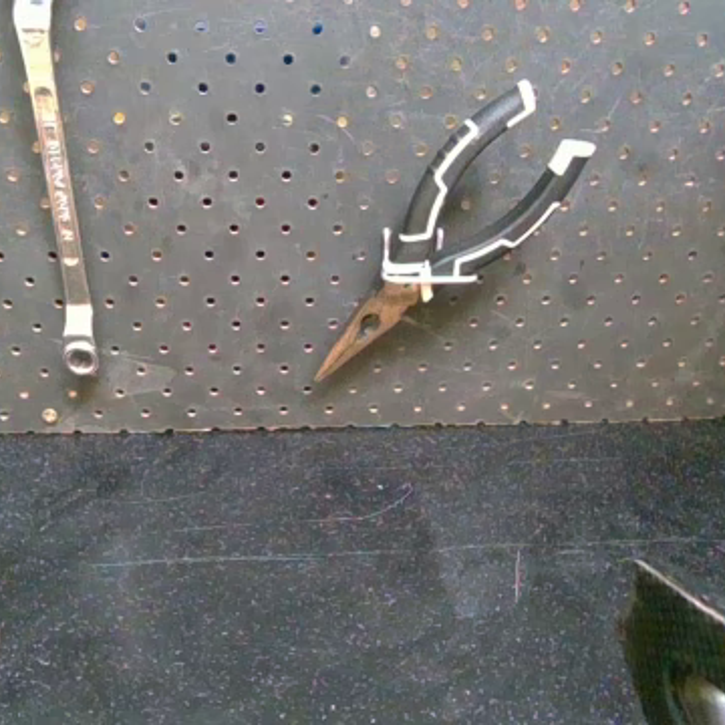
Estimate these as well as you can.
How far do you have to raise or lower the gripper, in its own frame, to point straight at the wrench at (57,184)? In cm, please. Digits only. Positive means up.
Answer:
1.5
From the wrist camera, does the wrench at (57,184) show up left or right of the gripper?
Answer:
left
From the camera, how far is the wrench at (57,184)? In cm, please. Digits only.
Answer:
29.6
